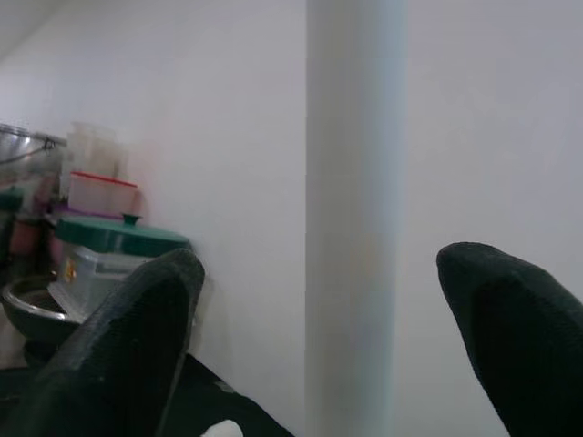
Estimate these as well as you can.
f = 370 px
[INFO] farther of the surface at (247, 309) and the surface at (504, 274): the surface at (247, 309)
[INFO] depth of the surface at (82, 270): 91.1 cm
[INFO] the surface at (35, 310) depth from viewpoint: 85.4 cm
[INFO] camera range to the surface at (266, 388): 81.6 cm
